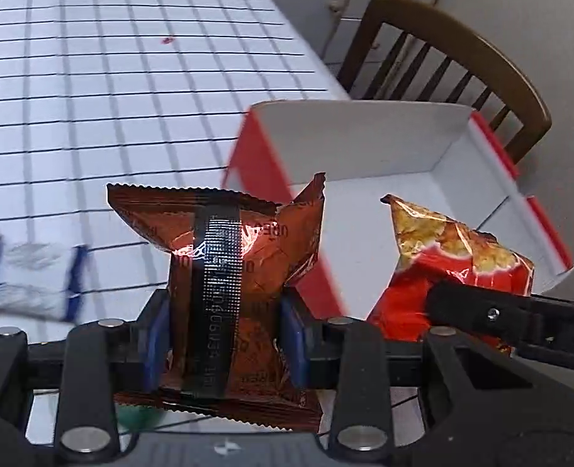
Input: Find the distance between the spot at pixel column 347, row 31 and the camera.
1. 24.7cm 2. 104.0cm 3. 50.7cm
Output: 2
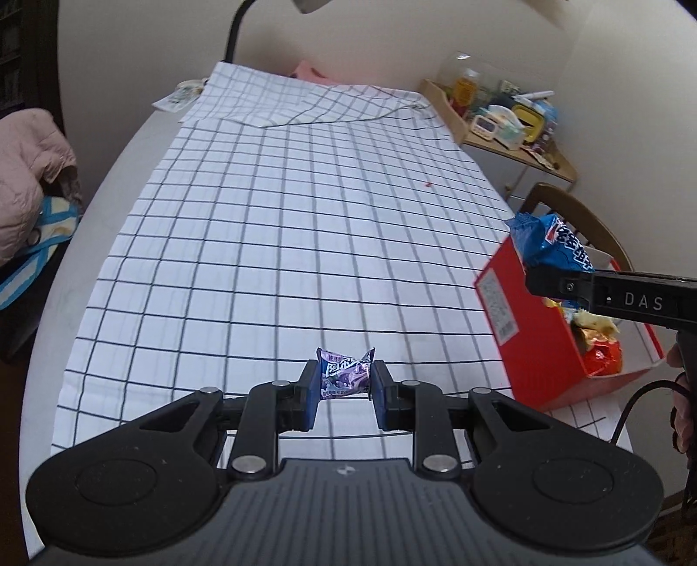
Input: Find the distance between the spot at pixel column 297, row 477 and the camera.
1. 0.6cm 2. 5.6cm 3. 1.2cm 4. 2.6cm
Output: 2
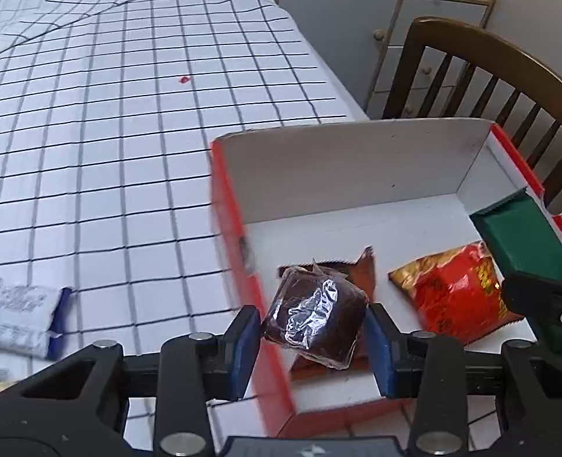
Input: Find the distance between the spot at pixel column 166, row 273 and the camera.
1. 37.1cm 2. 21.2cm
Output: 1
